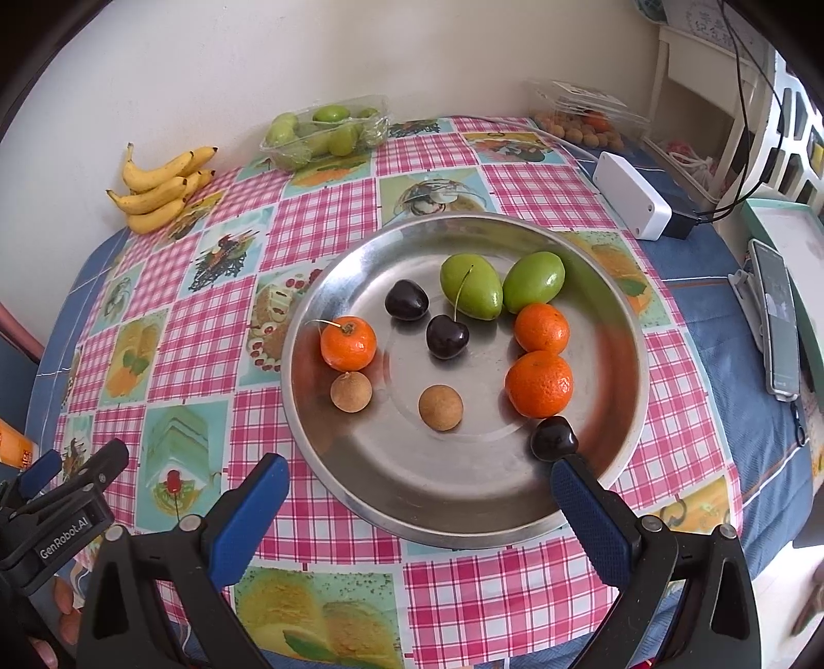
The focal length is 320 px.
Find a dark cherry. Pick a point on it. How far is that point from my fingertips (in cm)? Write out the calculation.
Where the fingertips would meet: pixel (420, 449), depth ~ 12.9 cm
Dark cherry: pixel (407, 303), depth ~ 21.8 cm
Forward = object depth - fingertip depth = 21.8 - 12.9 = 8.9 cm
Right of the fingertips ~ -0.8 cm
Down from the fingertips ~ -7.8 cm
Straight-line distance = sqrt(forward**2 + right**2 + down**2) = sqrt(8.9**2 + (-0.8)**2 + (-7.8)**2) = 11.9 cm
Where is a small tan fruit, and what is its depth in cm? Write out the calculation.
Pixel: (350, 391)
Opposite edges: (336, 406), (366, 377)
Size in pixels = sqrt((366 - 336)**2 + (406 - 377)**2) = 42 px
Actual size ~ 2.7 cm
Distance = focal length * actual size / size in pixels = 320 * 2.7 / 42 = 20.6 cm
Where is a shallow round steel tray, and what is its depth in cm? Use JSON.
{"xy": [470, 486], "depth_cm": 17.5}
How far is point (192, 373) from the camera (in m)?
0.235
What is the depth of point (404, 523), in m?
0.140
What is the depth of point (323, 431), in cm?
18.2
